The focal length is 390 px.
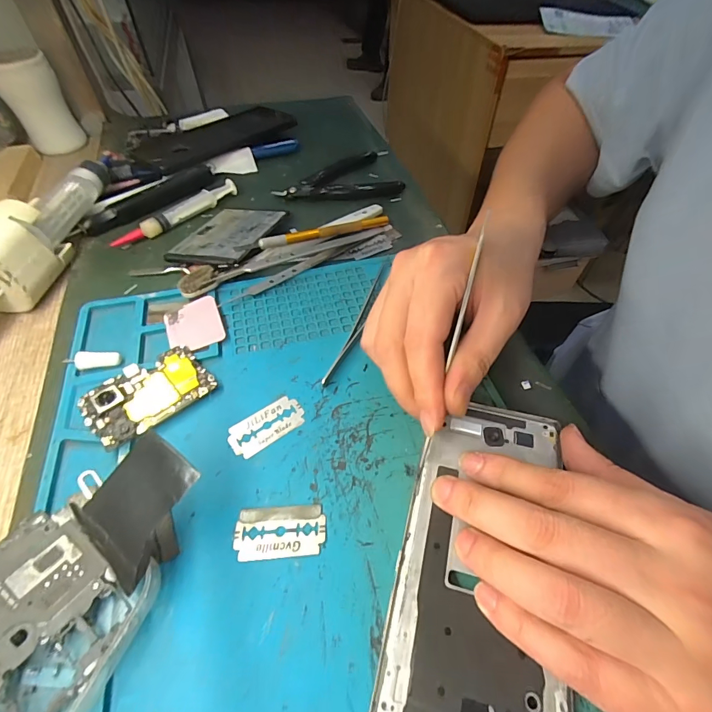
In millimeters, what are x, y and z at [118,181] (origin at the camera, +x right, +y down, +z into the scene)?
(-224, -167, 374)

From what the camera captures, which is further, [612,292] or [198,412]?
[612,292]

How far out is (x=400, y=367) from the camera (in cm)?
20.1

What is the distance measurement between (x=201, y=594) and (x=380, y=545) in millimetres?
80

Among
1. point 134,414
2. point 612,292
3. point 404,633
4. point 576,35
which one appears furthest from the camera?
point 612,292

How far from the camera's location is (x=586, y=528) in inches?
5.72

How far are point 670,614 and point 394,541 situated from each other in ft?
0.345

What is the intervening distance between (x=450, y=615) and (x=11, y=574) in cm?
17.7

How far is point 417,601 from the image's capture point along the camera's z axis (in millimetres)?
169

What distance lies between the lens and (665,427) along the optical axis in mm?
234

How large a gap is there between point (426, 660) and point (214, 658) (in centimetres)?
8.4

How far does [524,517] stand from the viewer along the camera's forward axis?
154 millimetres

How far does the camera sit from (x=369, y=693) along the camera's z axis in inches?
6.17

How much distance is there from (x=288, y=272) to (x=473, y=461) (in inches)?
7.54

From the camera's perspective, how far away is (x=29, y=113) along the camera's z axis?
1.286ft

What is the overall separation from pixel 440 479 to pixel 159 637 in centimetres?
13.6

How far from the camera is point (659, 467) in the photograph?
9.54 inches

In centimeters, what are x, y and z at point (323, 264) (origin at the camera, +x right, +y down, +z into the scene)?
(-2.5, -7.4, 30.9)

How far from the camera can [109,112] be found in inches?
17.69

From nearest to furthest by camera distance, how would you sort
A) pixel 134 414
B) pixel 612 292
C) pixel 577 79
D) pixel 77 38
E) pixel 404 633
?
1. pixel 404 633
2. pixel 134 414
3. pixel 577 79
4. pixel 77 38
5. pixel 612 292

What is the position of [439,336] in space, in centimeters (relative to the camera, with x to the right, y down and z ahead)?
(4.1, -1.0, 18.7)

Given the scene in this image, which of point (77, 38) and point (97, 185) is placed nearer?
point (97, 185)
